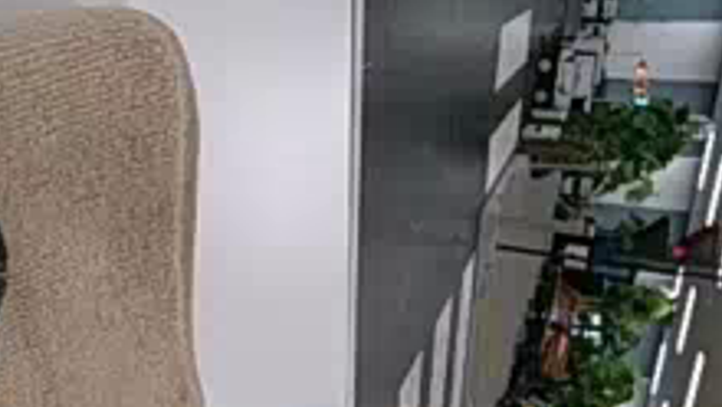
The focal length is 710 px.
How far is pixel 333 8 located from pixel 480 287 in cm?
684.2

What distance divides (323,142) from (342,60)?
5.6cm

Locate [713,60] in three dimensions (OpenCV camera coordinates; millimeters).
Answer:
(5748, -2322, 13177)

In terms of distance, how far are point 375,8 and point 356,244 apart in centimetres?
110.0

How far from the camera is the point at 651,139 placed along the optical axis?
9061 mm

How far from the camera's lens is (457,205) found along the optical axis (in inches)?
226.85

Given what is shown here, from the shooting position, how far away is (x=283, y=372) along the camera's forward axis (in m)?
0.43

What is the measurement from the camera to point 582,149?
887.3 centimetres

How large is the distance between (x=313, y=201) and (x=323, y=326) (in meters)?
0.10

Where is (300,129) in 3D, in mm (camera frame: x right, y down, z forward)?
(-36, -41, 409)

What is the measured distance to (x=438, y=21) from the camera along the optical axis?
441.0 cm

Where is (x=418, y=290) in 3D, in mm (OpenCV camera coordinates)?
(365, 590, 4873)

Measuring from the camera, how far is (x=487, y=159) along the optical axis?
6.77 m

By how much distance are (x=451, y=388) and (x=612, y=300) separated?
7.03 m

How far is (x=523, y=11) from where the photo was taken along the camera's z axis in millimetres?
7455

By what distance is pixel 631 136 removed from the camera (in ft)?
29.77

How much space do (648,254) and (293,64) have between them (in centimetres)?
661.5

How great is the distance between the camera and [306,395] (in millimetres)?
468
